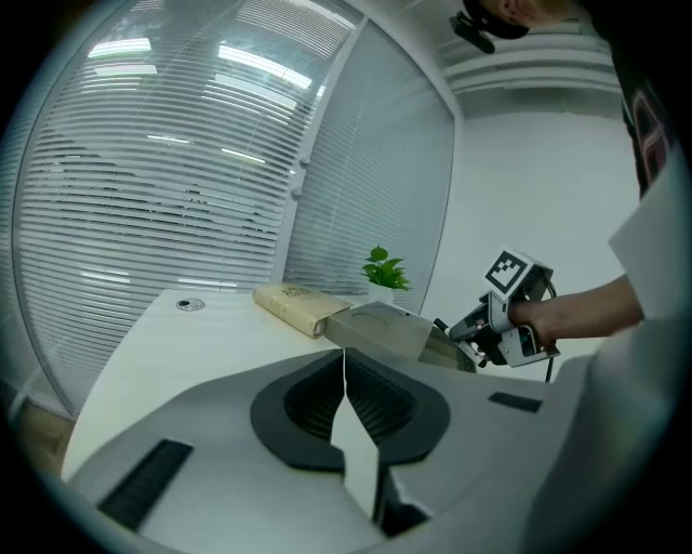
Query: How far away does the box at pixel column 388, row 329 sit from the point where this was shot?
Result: 12.5 in
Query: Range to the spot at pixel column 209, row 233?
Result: 14.1 in
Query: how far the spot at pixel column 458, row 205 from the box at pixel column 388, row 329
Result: 49.5 in
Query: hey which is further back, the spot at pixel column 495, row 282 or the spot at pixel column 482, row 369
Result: The spot at pixel column 482, row 369
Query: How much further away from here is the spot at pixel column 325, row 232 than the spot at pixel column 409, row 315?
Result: 5.8 in
